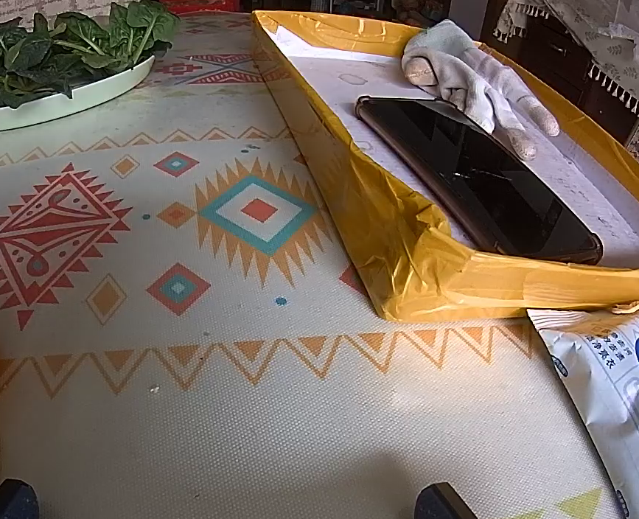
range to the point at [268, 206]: 197 mm.
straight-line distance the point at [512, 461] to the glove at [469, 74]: 274 mm.
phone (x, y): [483, 184]
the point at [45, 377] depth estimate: 117 mm.
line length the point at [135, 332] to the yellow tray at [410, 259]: 89 mm.
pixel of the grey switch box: Not visible.
